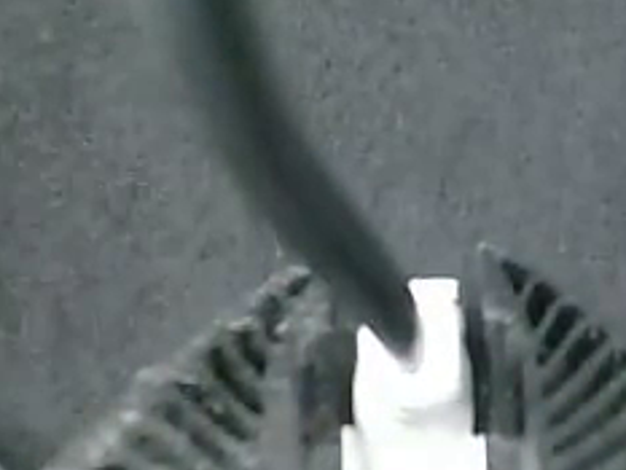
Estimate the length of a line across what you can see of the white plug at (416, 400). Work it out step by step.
Physical size ~ 1.2 cm
Endpoints: (355, 410), (472, 392)
Apparent size = sqrt((472 - 355)**2 + (410 - 392)**2) = 118 px
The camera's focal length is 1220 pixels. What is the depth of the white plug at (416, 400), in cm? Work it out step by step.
Distance from the camera = focal length * physical size / apparent size = 1220 * 1.2 / 118 = 12.4 cm
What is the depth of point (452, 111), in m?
0.205
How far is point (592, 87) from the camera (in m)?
0.206
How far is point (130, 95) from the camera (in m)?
0.202
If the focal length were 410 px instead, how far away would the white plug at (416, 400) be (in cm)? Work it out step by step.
Distance from the camera = focal length * physical size / apparent size = 410 * 1.2 / 118 = 4.2 cm
